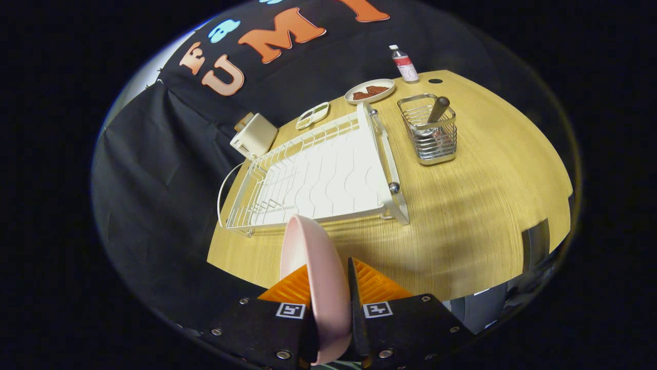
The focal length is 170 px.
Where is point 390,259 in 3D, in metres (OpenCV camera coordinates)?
(0.080, 0.109, 0.209)

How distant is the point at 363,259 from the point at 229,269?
42.6 centimetres

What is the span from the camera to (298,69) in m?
0.54

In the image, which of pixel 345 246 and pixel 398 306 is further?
pixel 345 246

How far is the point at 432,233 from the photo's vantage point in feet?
0.65

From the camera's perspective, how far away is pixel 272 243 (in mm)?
352

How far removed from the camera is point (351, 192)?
0.30 metres

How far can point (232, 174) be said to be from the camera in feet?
3.14

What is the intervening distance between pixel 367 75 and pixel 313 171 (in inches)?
22.83

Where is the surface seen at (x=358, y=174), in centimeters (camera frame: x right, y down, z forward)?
(4.7, -3.7, 31.7)

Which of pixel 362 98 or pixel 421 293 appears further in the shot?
pixel 362 98

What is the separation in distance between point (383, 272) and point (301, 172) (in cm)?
31.3

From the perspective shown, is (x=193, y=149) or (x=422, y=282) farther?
(x=193, y=149)

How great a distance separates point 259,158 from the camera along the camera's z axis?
1.528 ft

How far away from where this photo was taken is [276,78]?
57.5 cm

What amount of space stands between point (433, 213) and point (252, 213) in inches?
17.05

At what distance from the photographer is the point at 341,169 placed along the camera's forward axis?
34.6 centimetres

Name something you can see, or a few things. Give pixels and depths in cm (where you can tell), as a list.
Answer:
- white dish rack [318, 174]: 37.2 cm
- wire basket [428, 135]
- pink plate [315, 267]: 9.5 cm
- wooden table [477, 205]: 17.7 cm
- spoon [437, 110]: 13.4 cm
